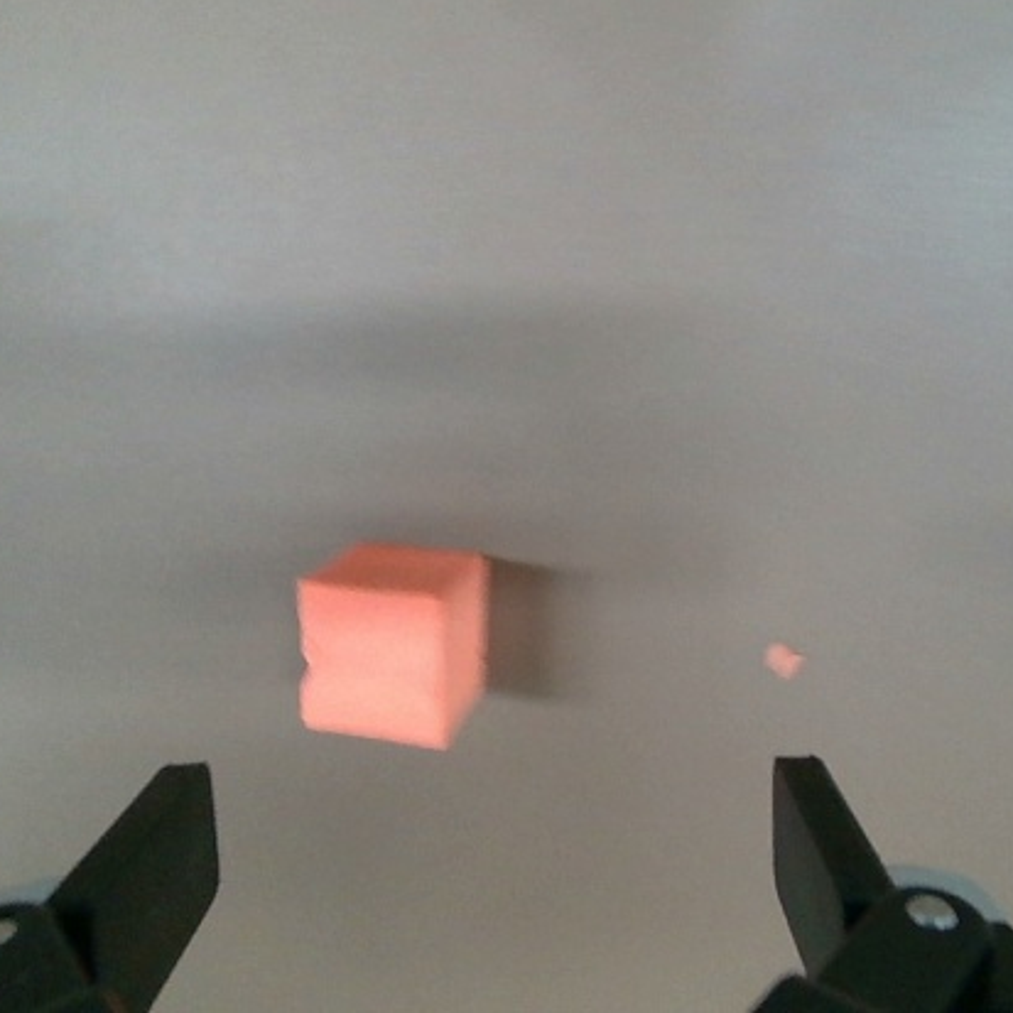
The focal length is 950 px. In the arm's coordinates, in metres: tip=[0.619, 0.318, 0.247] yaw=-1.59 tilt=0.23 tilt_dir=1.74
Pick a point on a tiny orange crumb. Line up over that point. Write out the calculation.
Tiny orange crumb: at (781, 665)
Going straight down, the gripper lands at: (657, 478)
Error right in the image ~ 0.053 m
Error up in the image ~ -0.080 m
Image right, in the arm's axes = (cos(yaw), sin(yaw)) = (cos(-1.59), sin(-1.59)) = (-0.019, -1.000)
Image up, in the arm's axes = (-sin(yaw), cos(yaw)) = (1.000, -0.019)
Move = error right * image right + error up * image up = 0.053 * (-0.019, -1.000) + (-0.080) * (1.000, -0.019) = (-0.081, -0.051) m
Target = tip + move = (0.619, 0.318) + (-0.081, -0.051) = (0.538, 0.267) m
Distance to move = sqrt((-0.081)**2 + (-0.051)**2) = 0.096 m
Lined up to begin with (within 0.02 m)? 0.096 >= 0.02, so no
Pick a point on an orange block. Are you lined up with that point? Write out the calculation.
Orange block: at (396, 646)
Going straight down, the gripper lands at: (657, 478)
Error right in the image ~ -0.093 m
Error up in the image ~ -0.055 m
Image right, in the arm's axes = (cos(yaw), sin(yaw)) = (cos(-1.59), sin(-1.59)) = (-0.019, -1.000)
Image up, in the arm's axes = (-sin(yaw), cos(yaw)) = (1.000, -0.019)
Move = error right * image right + error up * image up = -0.093 * (-0.019, -1.000) + (-0.055) * (1.000, -0.019) = (-0.053, 0.094) m
Target = tip + move = (0.619, 0.318) + (-0.053, 0.094) = (0.566, 0.412) m
Distance to move = sqrt((-0.053)**2 + 0.094**2) = 0.108 m
Lined up (within 0.02 m)? 0.108 >= 0.02, so no
